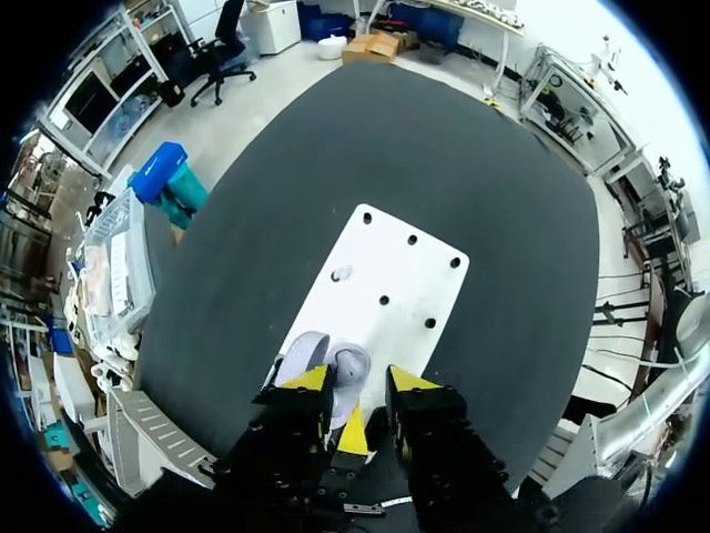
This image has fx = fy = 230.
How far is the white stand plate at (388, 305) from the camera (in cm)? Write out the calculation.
Actual size ≈ 15.9 cm
Edges: (314, 284), (434, 346)
Size in the image = √((434 - 314)² + (346 - 284)²) = 135 px
Distance from the camera = focal length · actual size / size in the image = 230 · 15.9 / 135 = 27.1 cm
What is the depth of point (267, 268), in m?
0.280
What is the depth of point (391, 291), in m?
0.267
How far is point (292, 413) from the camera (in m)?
0.072
